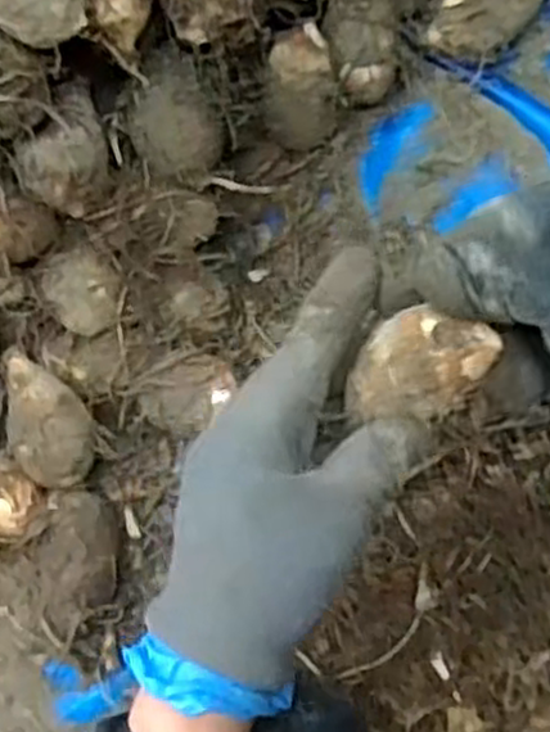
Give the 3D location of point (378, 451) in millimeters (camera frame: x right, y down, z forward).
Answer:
(36, 30, 331)

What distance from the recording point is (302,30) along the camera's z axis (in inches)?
19.00

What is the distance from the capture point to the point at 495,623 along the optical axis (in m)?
0.43

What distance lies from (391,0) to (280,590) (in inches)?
12.61

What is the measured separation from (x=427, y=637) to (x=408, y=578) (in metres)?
0.03

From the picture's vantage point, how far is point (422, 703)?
428 millimetres

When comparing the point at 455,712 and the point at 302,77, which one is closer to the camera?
the point at 455,712

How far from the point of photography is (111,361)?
1.582 feet

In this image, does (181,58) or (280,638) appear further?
(181,58)

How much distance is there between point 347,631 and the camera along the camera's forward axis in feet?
1.45

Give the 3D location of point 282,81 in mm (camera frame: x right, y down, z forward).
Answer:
(3, -136, 479)

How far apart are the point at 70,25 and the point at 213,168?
0.350ft

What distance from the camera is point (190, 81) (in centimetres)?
45.2

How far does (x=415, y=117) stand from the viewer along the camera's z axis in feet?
1.70

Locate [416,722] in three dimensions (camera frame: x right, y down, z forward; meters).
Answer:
(0.066, 0.166, 0.427)

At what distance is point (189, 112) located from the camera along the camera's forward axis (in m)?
0.45

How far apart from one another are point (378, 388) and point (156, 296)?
175 mm

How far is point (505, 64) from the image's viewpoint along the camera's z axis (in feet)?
1.69

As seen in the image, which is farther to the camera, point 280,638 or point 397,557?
point 397,557

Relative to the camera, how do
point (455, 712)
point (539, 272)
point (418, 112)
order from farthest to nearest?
point (418, 112) → point (455, 712) → point (539, 272)

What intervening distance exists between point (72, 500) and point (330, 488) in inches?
7.32

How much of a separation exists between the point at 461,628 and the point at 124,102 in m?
0.29

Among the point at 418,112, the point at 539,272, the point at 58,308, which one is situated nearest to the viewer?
the point at 539,272
